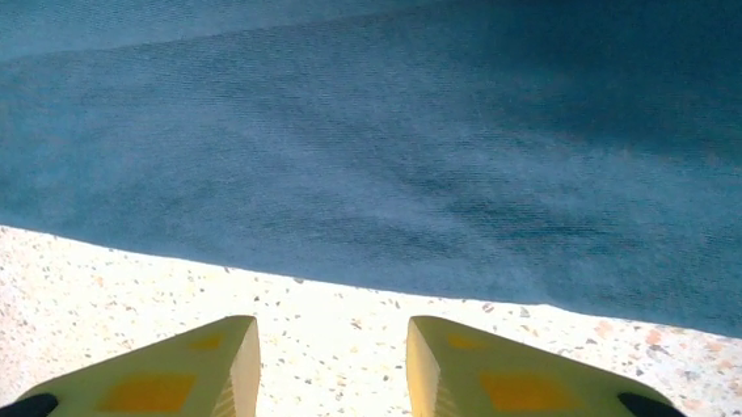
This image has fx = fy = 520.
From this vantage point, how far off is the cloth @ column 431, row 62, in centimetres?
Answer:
12.7 cm
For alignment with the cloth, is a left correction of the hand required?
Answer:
no
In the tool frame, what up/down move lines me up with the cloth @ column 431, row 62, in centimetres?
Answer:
3.5 cm up
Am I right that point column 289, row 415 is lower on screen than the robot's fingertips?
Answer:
yes
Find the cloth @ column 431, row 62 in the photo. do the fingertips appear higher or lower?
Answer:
lower
